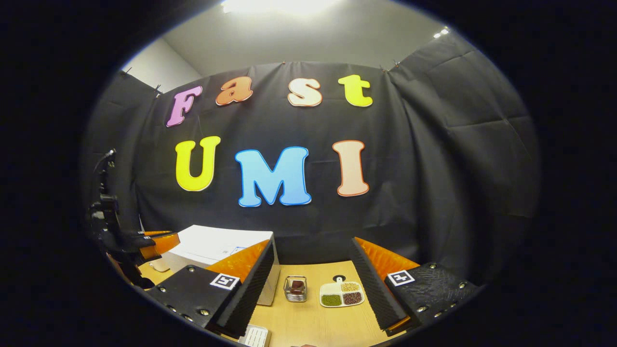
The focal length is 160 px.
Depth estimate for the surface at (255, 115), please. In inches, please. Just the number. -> 26
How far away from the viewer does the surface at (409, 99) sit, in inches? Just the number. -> 25
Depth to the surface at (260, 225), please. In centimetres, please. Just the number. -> 66
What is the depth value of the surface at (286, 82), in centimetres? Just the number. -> 70
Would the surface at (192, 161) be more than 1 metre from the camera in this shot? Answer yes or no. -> no
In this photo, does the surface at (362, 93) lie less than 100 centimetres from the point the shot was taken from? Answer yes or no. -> yes
